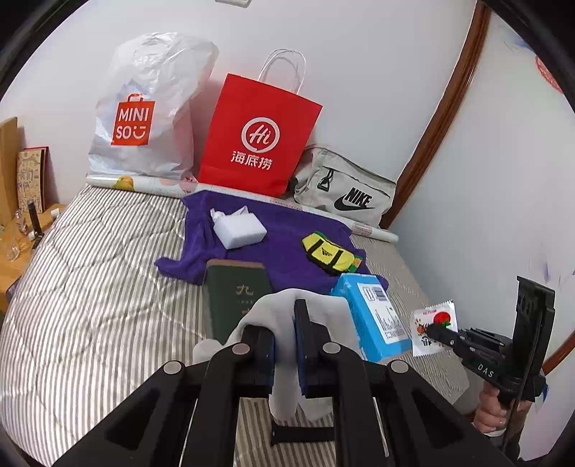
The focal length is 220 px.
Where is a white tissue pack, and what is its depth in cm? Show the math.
Position in the image: (239, 230)
Opposite edges: (213, 230), (260, 221)
Apparent span = √((260 − 213)² + (230 − 221)²) = 48 px
Real span ≈ 8.5 cm
Depth = focal length × real span / apparent span = 220 × 8.5 / 48 = 39.0 cm
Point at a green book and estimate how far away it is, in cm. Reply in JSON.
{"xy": [234, 294], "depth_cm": 23.6}
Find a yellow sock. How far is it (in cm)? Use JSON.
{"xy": [325, 253], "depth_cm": 43.9}
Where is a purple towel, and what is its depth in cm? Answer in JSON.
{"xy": [284, 232], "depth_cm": 47.5}
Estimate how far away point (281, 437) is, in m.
0.18
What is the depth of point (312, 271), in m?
0.41
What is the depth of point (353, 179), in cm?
57.2
